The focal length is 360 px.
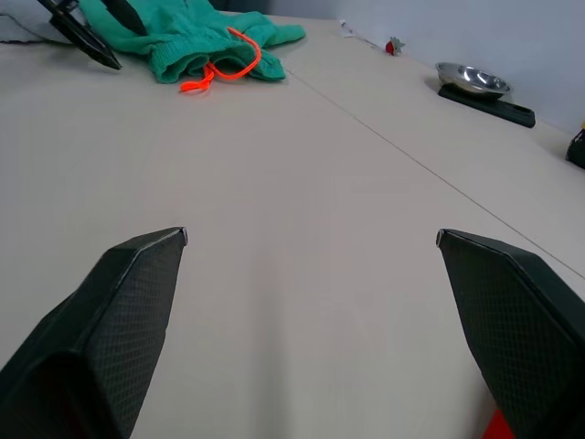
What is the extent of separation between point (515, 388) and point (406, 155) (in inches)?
13.40

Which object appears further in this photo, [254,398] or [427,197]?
[427,197]

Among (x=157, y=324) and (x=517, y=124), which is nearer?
(x=157, y=324)

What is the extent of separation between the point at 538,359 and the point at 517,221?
30.0 centimetres

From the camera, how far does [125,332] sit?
0.063 metres

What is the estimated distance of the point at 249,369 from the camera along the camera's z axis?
165mm

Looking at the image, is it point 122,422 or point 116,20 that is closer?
point 122,422

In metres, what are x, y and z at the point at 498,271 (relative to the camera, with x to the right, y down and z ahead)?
(0.041, 0.011, 0.072)

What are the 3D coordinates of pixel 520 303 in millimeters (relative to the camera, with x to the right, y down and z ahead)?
(42, 16, 65)

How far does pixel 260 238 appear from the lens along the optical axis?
0.773 ft

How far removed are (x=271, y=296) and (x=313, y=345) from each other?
1.40 inches

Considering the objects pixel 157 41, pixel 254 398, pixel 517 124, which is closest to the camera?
pixel 254 398

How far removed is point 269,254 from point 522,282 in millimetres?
171

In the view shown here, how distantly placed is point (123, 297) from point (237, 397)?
11.1 centimetres

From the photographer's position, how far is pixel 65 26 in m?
0.365

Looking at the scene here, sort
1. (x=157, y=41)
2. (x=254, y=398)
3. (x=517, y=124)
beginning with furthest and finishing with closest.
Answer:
(x=517, y=124) > (x=157, y=41) > (x=254, y=398)

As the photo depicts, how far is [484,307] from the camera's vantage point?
0.256 ft

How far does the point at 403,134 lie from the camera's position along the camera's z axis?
42.8cm

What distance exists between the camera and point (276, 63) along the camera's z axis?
47.9 centimetres

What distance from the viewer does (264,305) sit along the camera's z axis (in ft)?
0.642

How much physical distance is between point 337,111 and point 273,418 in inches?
14.66

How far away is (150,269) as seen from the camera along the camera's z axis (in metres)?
0.076

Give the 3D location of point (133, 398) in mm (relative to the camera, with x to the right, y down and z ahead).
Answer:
(-30, 35, 67)
